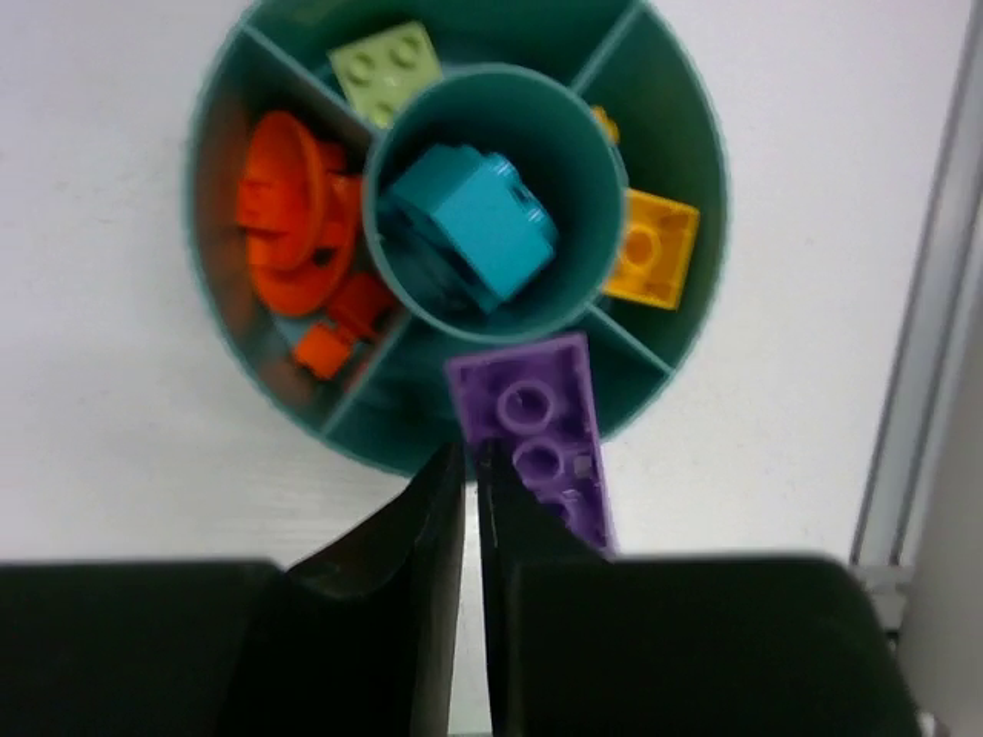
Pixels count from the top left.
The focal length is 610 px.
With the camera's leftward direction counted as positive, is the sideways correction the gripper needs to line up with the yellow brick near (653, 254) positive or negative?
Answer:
negative
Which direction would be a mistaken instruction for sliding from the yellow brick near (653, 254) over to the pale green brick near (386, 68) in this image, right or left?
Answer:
right
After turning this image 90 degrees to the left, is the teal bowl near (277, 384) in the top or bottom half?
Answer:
bottom
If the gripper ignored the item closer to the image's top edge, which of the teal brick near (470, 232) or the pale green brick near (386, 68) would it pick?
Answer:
the teal brick
